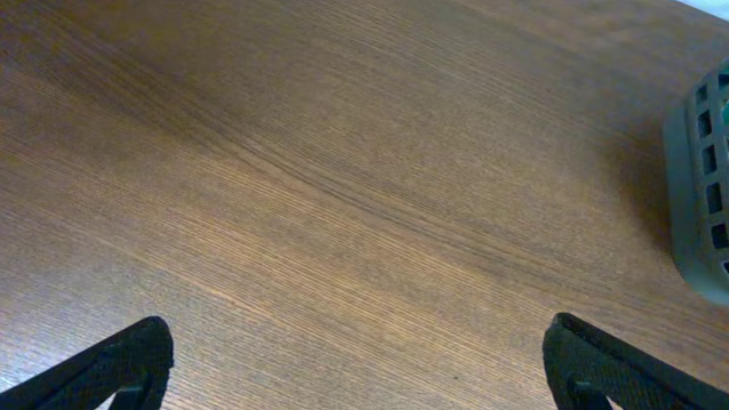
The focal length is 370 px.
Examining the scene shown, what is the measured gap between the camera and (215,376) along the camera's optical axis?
25.8cm

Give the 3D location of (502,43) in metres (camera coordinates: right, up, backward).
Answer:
(0.148, 0.173, -0.395)

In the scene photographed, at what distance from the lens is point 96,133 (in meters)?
0.31

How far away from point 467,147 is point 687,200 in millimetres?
198

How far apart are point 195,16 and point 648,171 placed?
18.49 inches

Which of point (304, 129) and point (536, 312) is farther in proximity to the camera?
point (304, 129)

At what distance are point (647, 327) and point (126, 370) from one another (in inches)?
14.72

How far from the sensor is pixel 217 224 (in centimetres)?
29.4

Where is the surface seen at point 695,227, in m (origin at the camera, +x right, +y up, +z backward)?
(0.281, -0.019, -0.310)

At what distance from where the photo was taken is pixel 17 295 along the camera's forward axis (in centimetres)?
26.0

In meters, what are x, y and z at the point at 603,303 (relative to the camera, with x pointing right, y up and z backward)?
(0.202, -0.083, -0.309)

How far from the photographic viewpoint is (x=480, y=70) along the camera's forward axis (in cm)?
37.9

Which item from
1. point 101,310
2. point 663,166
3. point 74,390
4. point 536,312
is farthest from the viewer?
point 663,166

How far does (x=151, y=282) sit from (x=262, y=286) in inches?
3.19

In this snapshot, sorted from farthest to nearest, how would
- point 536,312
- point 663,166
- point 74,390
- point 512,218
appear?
point 663,166 → point 512,218 → point 536,312 → point 74,390

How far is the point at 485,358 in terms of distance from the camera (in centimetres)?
28.3

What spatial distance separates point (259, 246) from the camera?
292 millimetres

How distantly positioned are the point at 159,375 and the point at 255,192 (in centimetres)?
22.9

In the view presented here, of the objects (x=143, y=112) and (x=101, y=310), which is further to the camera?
(x=143, y=112)

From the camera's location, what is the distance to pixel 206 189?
0.994 ft

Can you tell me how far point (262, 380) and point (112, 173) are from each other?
0.20 metres

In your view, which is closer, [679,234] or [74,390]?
[74,390]

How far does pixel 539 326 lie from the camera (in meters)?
0.30
